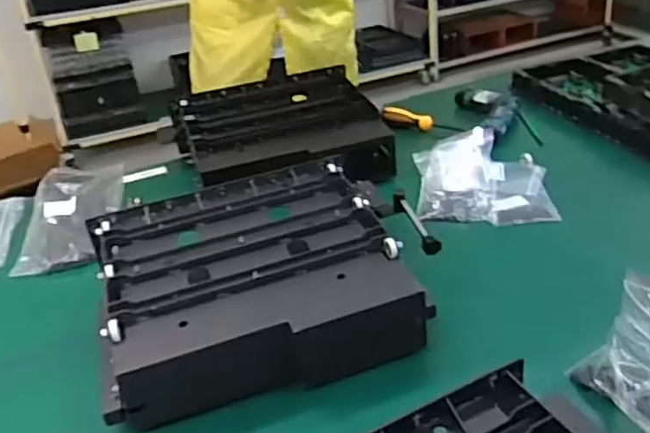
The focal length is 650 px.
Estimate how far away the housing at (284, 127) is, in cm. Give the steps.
Edge pixels: (175, 138), (392, 133)
Real span ≈ 39.4 cm
Span in the image = √((392 - 175)² + (138 - 133)²) = 217 px
Distance = focal length × real span / span in the image = 650 × 39.4 / 217 = 118.0 cm
